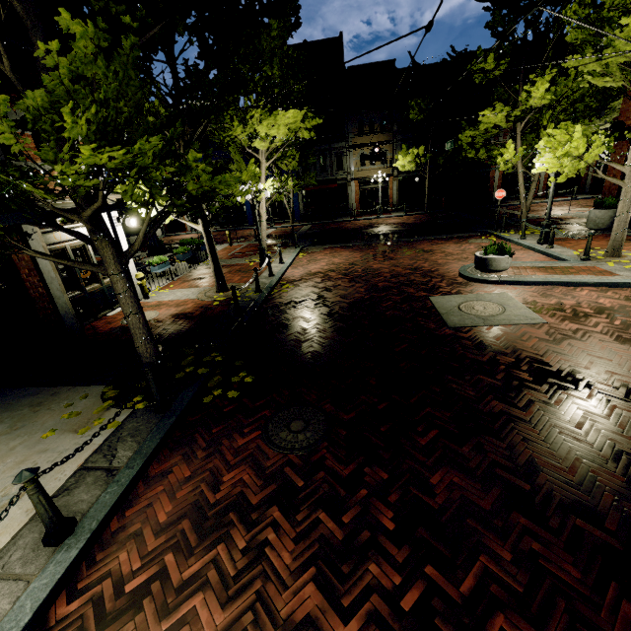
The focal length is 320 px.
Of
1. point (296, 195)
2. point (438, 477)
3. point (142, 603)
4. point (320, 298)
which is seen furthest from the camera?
point (296, 195)

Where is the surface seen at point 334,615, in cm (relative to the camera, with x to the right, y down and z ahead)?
(16, 246, 259)

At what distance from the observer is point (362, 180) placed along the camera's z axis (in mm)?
30641

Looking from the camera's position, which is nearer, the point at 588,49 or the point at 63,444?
the point at 63,444

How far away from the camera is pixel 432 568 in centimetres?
282

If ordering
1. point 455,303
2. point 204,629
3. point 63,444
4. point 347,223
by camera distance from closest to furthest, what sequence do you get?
point 204,629, point 63,444, point 455,303, point 347,223

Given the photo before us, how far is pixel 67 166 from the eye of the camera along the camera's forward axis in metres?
3.31

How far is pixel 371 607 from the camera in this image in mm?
2611

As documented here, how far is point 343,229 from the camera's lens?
2358 cm

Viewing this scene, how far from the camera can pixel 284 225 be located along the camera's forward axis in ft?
95.0

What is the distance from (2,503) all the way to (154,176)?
4.39 meters

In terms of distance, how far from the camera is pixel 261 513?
348 cm

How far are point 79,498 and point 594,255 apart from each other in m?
14.4

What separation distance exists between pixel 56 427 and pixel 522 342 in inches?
329

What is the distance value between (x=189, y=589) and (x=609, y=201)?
61.7 feet

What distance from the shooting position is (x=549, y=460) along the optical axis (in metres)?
3.71

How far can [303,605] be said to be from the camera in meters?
2.67

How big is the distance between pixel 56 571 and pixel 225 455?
6.14ft

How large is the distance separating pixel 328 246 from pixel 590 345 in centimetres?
1327

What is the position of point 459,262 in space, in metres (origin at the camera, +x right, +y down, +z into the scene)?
(5.46, -1.99, 11.92)

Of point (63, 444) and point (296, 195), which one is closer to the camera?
point (63, 444)

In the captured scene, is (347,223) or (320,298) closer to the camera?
(320,298)

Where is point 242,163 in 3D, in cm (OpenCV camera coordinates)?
(-317, -657, 1361)
